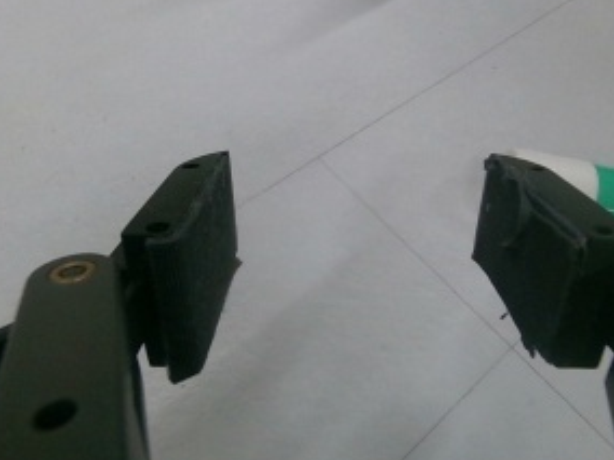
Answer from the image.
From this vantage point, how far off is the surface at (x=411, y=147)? 178 mm
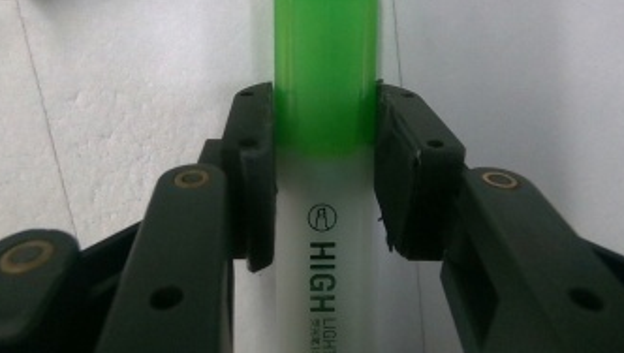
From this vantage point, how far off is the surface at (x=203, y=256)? 62 mm
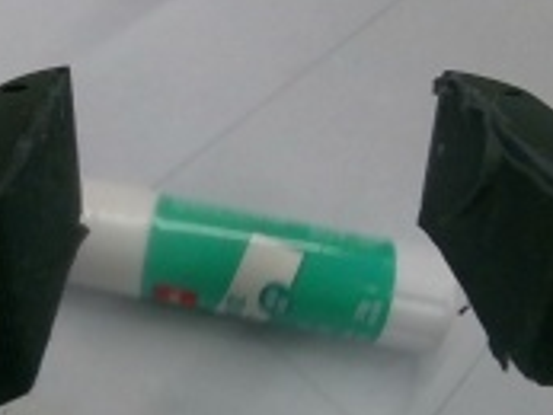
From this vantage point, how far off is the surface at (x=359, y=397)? 169 mm
